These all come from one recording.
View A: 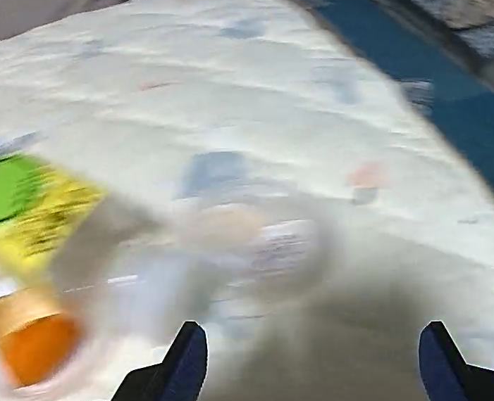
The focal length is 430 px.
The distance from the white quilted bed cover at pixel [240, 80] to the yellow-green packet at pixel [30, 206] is 0.210 m.
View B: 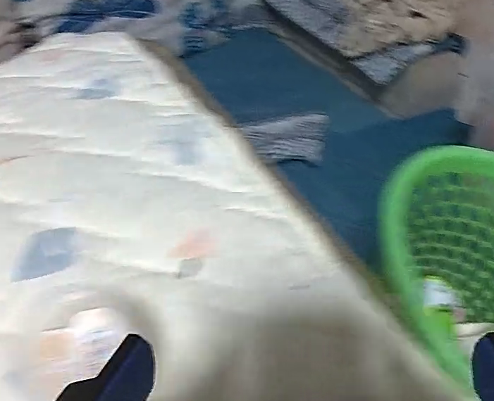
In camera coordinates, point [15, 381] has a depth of 0.194 m.
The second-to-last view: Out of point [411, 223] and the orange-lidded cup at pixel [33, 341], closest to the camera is the orange-lidded cup at pixel [33, 341].
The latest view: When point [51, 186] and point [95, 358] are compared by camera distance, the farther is point [51, 186].
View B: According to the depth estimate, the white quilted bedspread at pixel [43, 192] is 0.292 m from the camera.
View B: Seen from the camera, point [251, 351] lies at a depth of 0.220 m.
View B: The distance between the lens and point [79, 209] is 0.284 m.
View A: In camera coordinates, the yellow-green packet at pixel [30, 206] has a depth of 0.176 m.
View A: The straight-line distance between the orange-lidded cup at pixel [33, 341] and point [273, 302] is 0.118 m.
